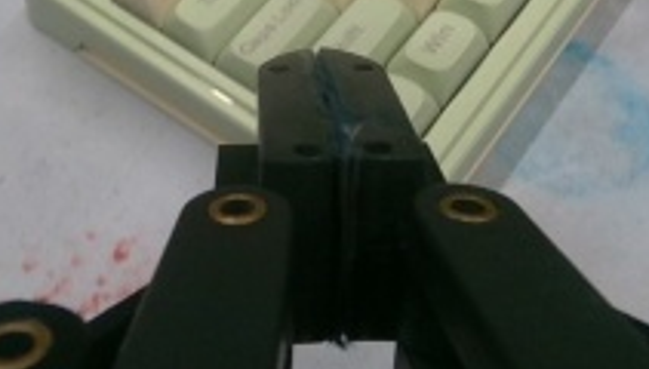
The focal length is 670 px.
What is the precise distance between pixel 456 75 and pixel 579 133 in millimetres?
42

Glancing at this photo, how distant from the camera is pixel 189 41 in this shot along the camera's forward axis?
175mm

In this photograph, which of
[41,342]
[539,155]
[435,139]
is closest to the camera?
[41,342]

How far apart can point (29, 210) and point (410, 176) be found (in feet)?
0.458

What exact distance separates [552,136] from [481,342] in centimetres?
13.3

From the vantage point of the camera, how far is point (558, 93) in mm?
191

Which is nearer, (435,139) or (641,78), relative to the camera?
(435,139)

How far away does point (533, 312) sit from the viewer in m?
0.064

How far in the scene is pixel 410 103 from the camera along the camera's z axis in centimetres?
16.0

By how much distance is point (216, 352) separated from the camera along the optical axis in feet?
0.191

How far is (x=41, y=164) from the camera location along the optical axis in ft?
0.638

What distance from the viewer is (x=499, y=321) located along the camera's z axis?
0.063 meters

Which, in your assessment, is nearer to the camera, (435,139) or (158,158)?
(435,139)

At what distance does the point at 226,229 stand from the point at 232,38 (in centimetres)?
11.1

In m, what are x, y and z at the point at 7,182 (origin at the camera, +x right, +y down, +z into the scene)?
(-0.094, 0.000, 0.192)

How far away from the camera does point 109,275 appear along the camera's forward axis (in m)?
0.178

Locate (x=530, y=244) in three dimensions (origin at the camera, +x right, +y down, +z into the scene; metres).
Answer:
(0.022, 0.006, 0.074)

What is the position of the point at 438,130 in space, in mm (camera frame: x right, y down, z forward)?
(27, -13, 164)

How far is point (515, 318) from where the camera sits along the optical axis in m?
0.063

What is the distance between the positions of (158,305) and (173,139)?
0.450ft

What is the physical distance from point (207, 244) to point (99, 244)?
121mm

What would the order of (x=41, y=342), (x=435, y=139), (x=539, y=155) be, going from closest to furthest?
(x=41, y=342) < (x=435, y=139) < (x=539, y=155)

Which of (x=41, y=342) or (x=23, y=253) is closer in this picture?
(x=41, y=342)
